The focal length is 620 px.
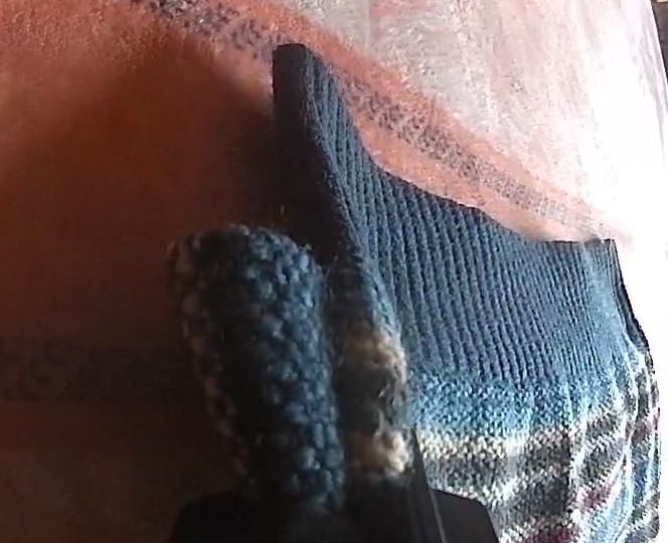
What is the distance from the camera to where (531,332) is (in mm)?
272

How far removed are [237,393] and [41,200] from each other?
0.071 meters

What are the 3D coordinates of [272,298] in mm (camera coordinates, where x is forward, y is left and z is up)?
(104, 10, -4)

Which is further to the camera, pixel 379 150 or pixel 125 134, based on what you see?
pixel 379 150

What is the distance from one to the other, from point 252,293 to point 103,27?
0.300 feet

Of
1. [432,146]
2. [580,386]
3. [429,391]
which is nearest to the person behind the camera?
[429,391]

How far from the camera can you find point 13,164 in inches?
4.94

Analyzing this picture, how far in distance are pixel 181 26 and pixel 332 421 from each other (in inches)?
4.85

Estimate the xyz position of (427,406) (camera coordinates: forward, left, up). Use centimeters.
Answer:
(19.3, -3.0, -4.3)

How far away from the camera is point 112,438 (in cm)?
14.1

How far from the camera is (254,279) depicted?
0.342 feet

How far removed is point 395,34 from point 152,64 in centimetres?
12.9

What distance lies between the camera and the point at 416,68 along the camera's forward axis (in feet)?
0.856

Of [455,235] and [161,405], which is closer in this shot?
[161,405]

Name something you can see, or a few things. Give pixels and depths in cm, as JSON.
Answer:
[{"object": "blue striped sweater", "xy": [492, 305], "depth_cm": 25.0}]

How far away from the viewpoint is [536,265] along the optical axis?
31.2 centimetres

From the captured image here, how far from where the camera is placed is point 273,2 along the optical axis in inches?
7.66

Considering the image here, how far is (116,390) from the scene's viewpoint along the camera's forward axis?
143 millimetres
